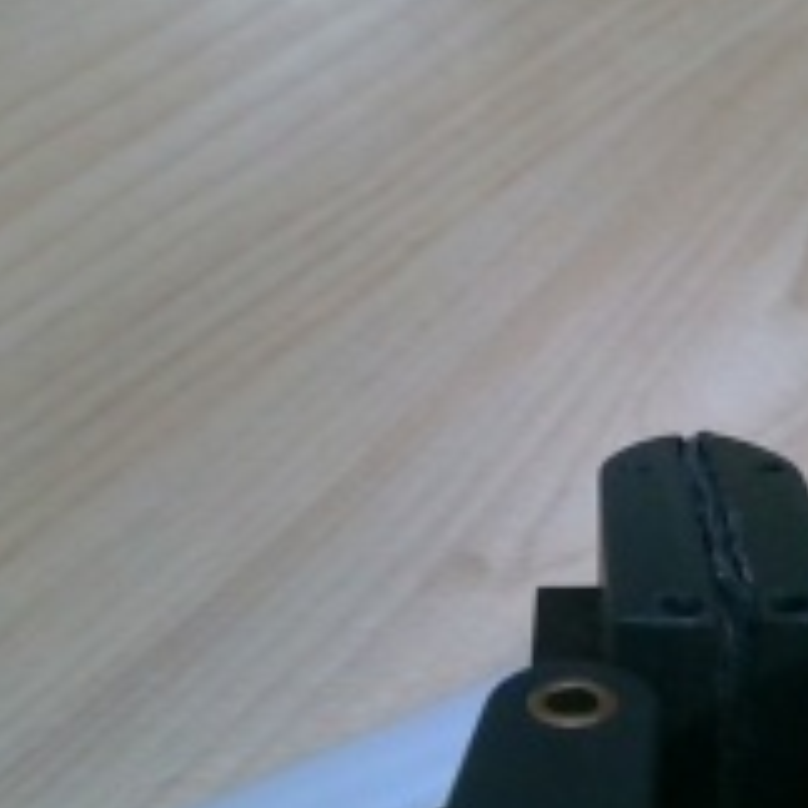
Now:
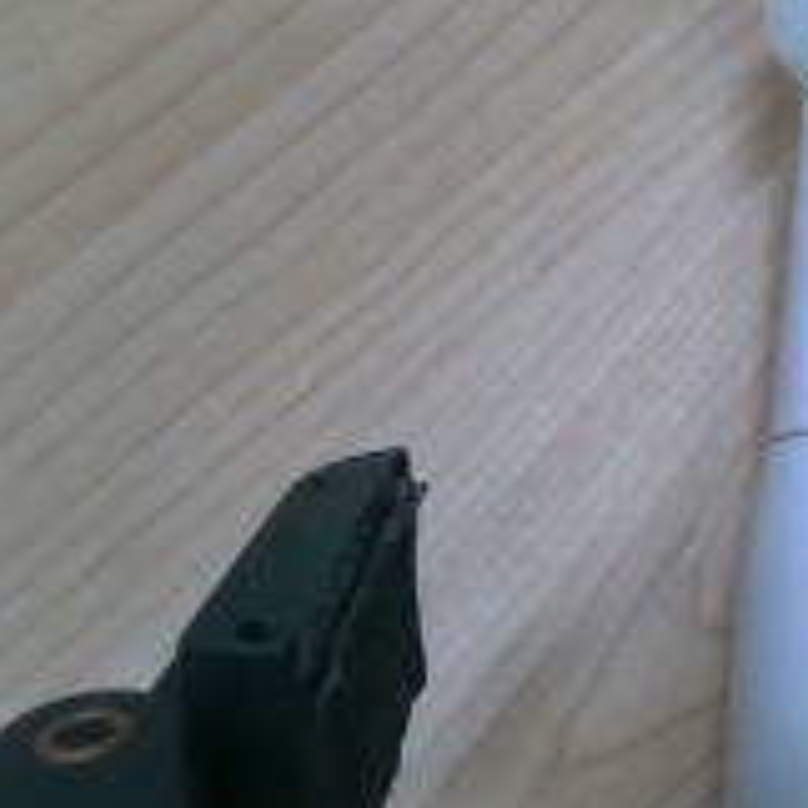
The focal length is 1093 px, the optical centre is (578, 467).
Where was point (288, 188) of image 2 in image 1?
[281, 123]
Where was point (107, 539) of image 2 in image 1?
[112, 389]
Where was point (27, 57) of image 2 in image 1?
[53, 25]
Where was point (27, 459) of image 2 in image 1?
[39, 325]
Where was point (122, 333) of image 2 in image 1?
[131, 229]
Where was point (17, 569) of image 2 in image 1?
[26, 413]
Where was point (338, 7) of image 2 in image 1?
out of view
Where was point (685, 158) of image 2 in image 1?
[618, 108]
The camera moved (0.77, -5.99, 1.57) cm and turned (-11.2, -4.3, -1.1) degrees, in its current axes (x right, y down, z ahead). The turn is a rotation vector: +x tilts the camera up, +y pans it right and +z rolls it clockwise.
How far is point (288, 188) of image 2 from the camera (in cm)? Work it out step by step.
Same point in image 1: (281, 123)
Lens distortion: small
Without the rotation = (281, 123) rotated by (11.2, 4.3, 1.1) degrees = (355, -127)
Disparity in y = -127 - 188 = -315 px
Pixels from centre = -127 - 467 = -594 px
Depth = (focal length · move down - pixels from centre · move ahead) / disparity = (1093 · (-5.99) - (-594) · 1.57) / (-315) = (-6547.07 - (-932.58)) / (-315) = -5614.49 / (-315) = 17.8 cm
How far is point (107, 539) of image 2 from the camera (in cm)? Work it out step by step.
Same point in image 1: (112, 389)
Lens distortion: small
Without the rotation = (112, 389) rotated by (11.2, 4.3, 1.1) degrees = (196, 165)
Disparity in y = 165 - 539 = -374 px
Pixels from centre = 165 - 467 = -302 px
Depth = (focal length · move down - pixels from centre · move ahead) / disparity = (1093 · (-5.99) - (-302) · 1.57) / (-374) = (-6547.07 - (-474.14)) / (-374) = -6072.93 / (-374) = 16.2 cm
